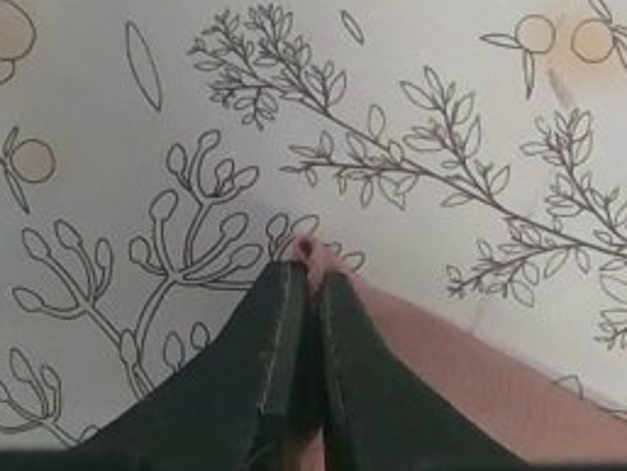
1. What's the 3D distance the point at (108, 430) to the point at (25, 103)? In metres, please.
Roughly 0.075 m.
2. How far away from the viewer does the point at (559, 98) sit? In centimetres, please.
Roughly 14.7 cm.
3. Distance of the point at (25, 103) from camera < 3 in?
No.
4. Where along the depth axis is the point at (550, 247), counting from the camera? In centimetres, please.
Roughly 15.3 cm.
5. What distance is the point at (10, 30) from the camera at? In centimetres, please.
Roughly 14.3 cm.
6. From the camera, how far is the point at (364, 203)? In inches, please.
Roughly 5.9 in.
